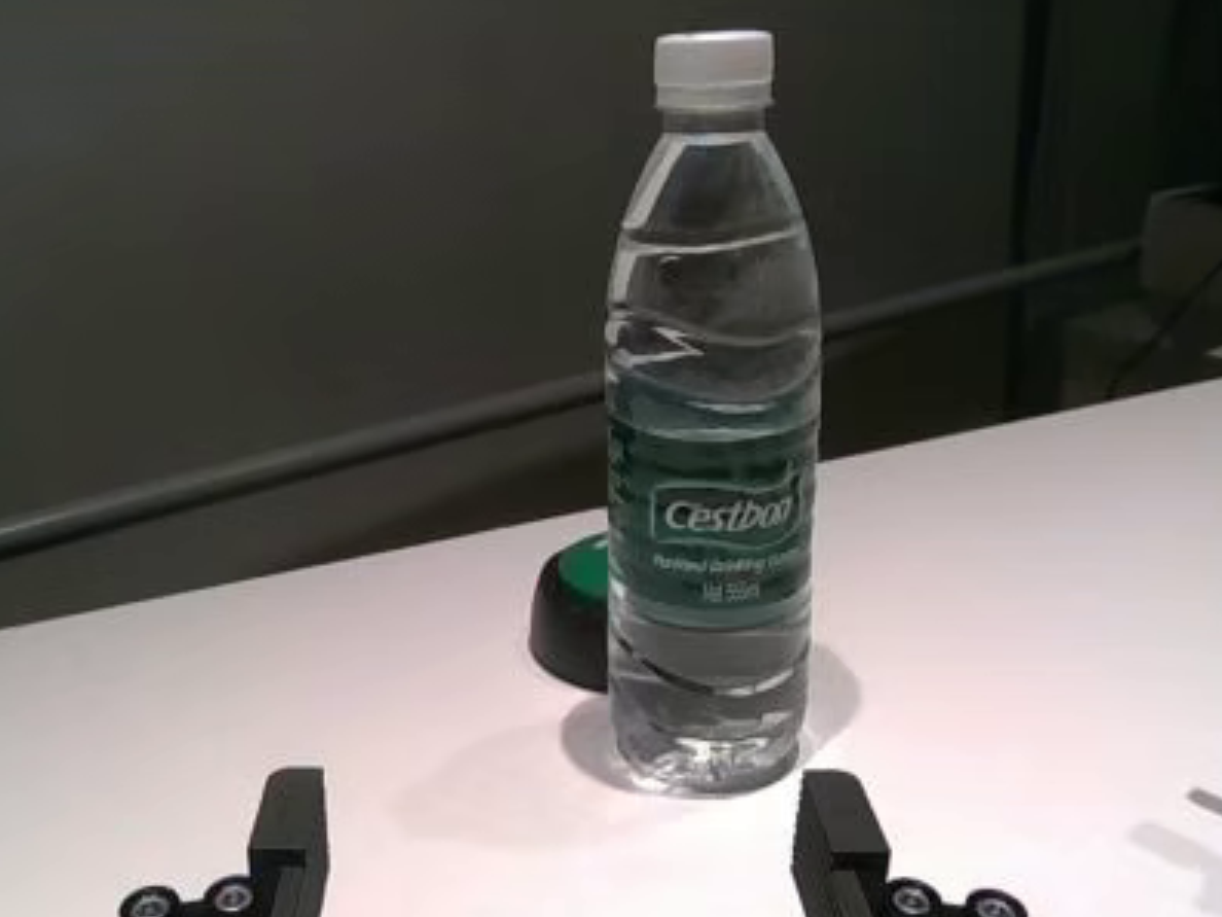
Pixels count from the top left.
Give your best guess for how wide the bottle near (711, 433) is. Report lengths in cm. about 6.0 cm
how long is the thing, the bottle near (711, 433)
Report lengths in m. about 0.225 m
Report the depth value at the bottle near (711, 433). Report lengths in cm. about 33.9 cm
